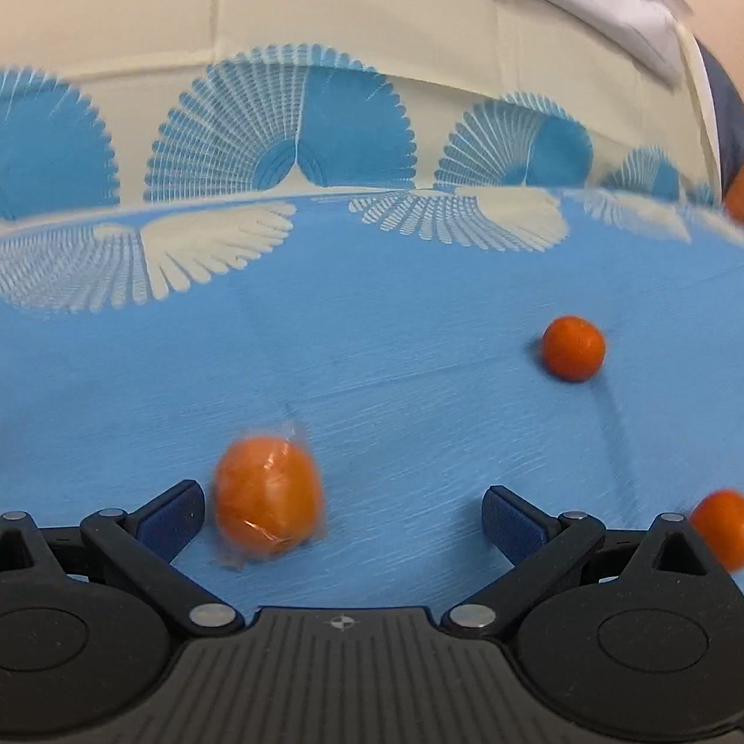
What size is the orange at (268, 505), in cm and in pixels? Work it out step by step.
Actual size: about 3.8 cm
Endpoints: (266, 436), (271, 556)
Size in pixels = sqrt((271 - 266)^2 + (556 - 436)^2) = 120 px
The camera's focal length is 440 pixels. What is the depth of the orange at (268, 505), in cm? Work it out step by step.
Distance = focal length * actual size / size in pixels = 440 * 3.8 / 120 = 13.9 cm
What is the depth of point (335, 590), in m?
0.126
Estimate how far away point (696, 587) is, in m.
0.050
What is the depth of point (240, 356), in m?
0.213
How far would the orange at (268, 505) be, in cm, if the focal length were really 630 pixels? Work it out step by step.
Distance = focal length * actual size / size in pixels = 630 * 3.8 / 120 = 19.9 cm
